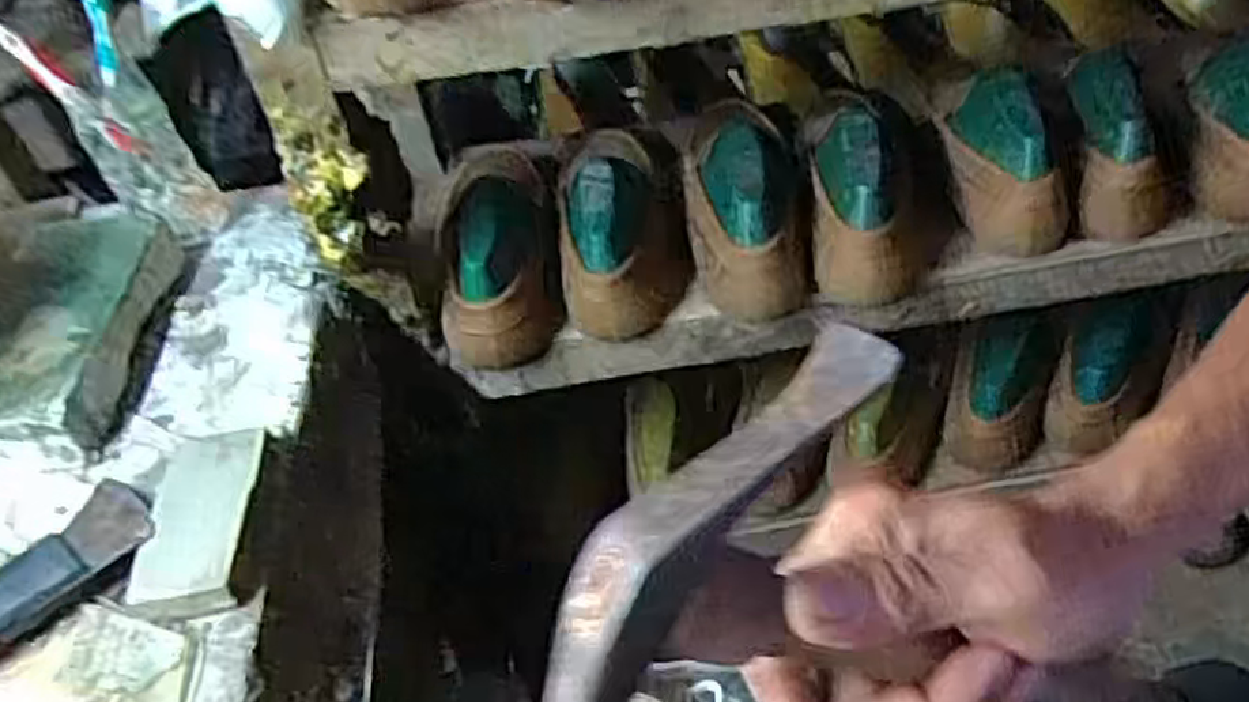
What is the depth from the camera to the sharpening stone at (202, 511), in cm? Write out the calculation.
Edge pixels: (210, 436), (176, 617)
Physical size across the view: about 9.4 cm
Size in the image = sqrt((210 - 176)^2 + (617 - 436)^2) = 184 px
Focal length: about 1020 px
Distance = focal length * physical size / size in the image = 1020 * 9.4 / 184 = 52.1 cm
